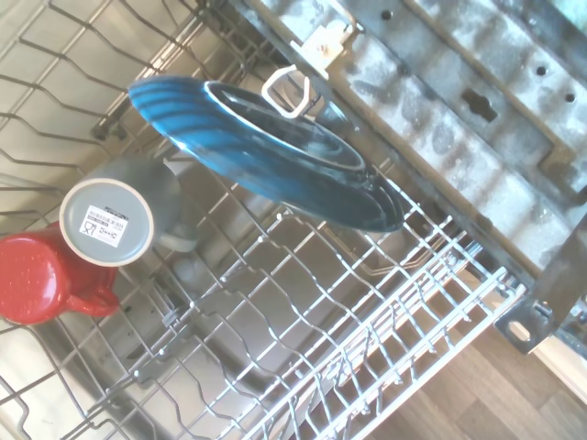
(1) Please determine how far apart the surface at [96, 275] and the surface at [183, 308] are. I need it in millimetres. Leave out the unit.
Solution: 85
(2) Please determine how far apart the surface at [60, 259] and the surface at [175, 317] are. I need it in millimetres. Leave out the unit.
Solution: 120
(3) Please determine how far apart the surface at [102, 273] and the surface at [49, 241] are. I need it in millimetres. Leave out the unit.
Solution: 58
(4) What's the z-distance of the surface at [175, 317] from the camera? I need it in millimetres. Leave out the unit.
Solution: 526
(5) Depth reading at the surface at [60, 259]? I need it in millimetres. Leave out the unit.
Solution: 460
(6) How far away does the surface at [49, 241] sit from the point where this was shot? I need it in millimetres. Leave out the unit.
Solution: 464
